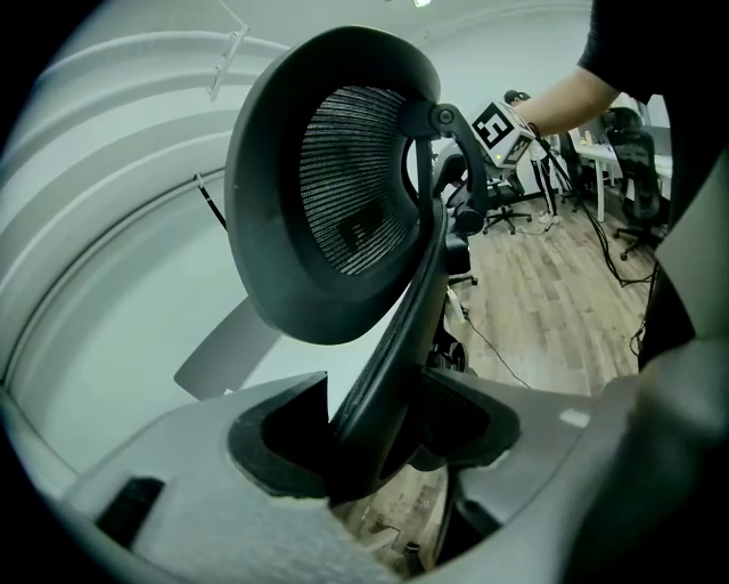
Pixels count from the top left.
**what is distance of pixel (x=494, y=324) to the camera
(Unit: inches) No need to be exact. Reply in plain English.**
40in.

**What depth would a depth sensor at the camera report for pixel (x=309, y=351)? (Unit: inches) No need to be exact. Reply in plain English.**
Looks like 22in.

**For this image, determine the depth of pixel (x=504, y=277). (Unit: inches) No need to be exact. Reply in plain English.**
I'd estimate 49in.

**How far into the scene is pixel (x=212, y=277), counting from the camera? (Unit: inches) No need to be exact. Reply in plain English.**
Roughly 29in.

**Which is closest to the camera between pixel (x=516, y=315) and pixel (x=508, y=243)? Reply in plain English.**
Pixel (x=516, y=315) is nearer the lens.

